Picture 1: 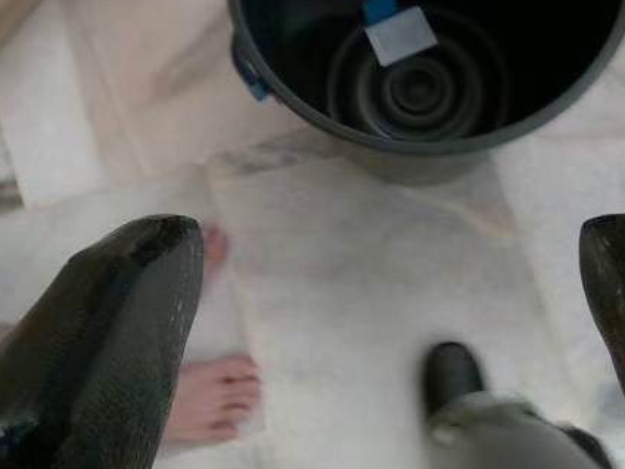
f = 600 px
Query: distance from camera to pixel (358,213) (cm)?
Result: 68
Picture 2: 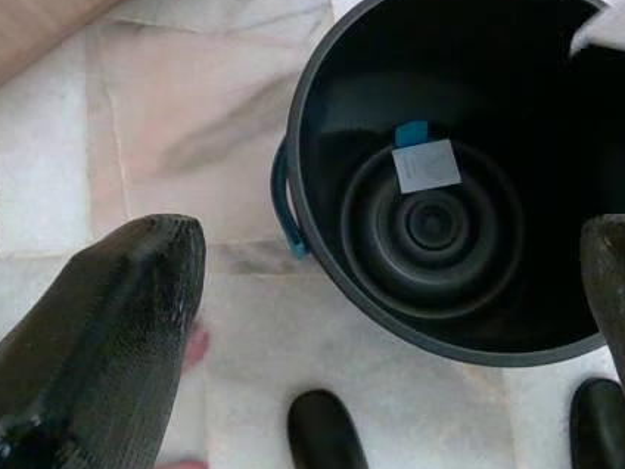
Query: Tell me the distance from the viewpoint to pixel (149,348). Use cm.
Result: 8
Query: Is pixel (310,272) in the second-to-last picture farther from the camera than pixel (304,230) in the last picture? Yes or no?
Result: yes
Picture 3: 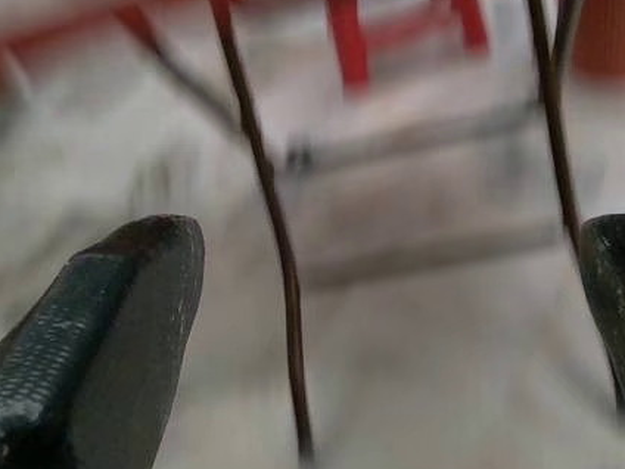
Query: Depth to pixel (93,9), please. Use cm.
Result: 17
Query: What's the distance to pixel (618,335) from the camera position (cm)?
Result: 9
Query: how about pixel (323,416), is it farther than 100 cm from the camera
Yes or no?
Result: no
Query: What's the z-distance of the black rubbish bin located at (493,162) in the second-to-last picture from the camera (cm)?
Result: 66
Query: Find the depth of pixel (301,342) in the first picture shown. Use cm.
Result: 68
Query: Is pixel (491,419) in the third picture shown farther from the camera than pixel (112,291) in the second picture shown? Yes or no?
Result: yes
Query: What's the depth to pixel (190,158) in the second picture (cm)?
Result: 71
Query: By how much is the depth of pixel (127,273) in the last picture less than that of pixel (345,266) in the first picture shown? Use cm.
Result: 60
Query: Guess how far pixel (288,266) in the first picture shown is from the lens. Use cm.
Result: 69
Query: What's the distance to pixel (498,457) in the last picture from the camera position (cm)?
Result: 77
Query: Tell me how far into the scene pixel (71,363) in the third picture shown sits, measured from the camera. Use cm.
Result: 6
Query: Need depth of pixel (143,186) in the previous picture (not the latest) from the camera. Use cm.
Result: 71
